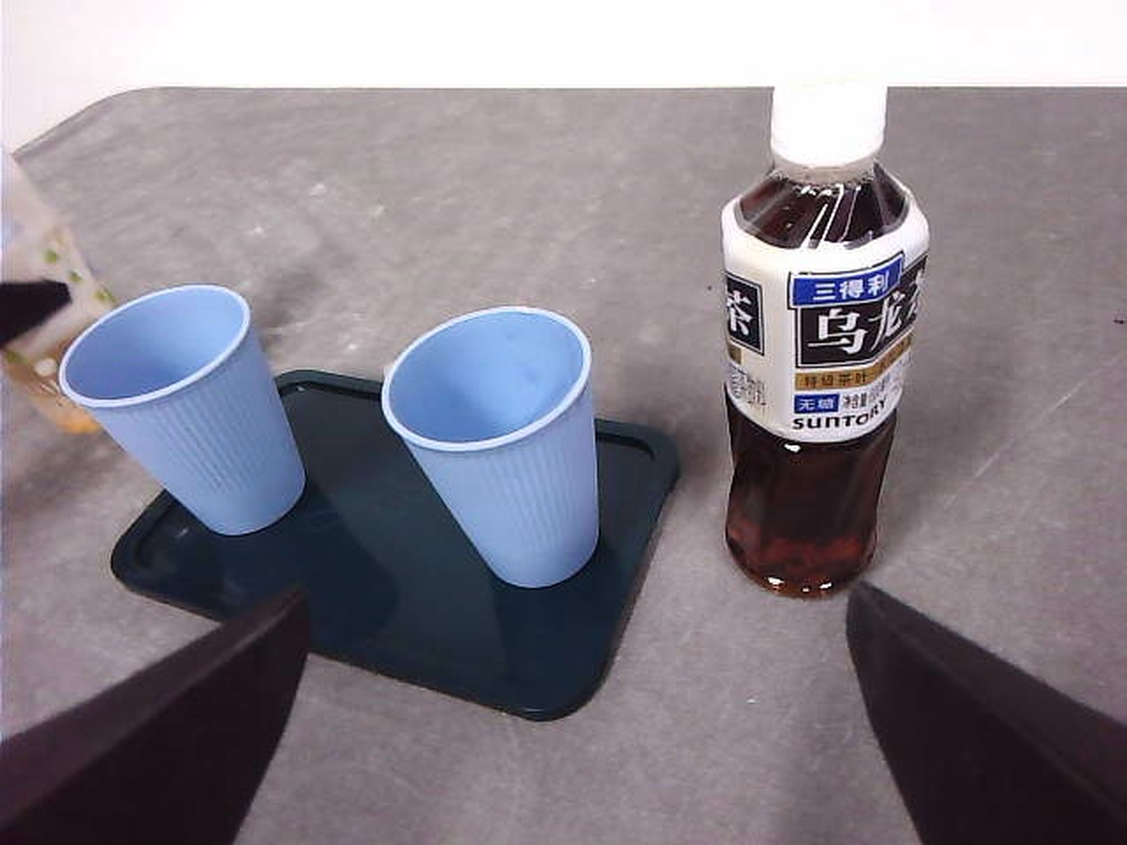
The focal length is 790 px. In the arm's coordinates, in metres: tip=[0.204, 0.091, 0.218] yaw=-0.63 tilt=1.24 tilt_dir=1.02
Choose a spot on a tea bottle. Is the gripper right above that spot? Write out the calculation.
Tea bottle: at (819, 386)
Where the gripper would land: below the picture
Gap right in the picture ≈ 0.063 m
Gap up in the picture ≈ 0.125 m
Picture right, in the arm's axes = (cos(yaw), sin(yaw)) = (cos(-0.63), sin(-0.63)) = (0.808, -0.589)
Picture up, in the arm's axes = (-sin(yaw), cos(yaw)) = (0.589, 0.808)
Move = gap right × picture right + gap up × picture up = 0.063 × (0.808, -0.589) + 0.125 × (0.589, 0.808) = (0.125, 0.064) m
Target = tip + move = (0.204, 0.091) + (0.125, 0.064) = (0.329, 0.155) m
Distance to move = √(0.125² + 0.064²) = 0.140 m
Lined up (within 0.02 m)? 0.140 ≥ 0.02, so no
